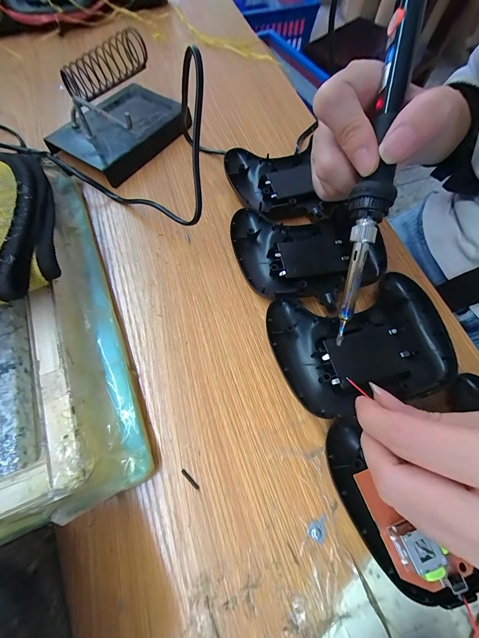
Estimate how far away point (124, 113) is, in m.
0.242
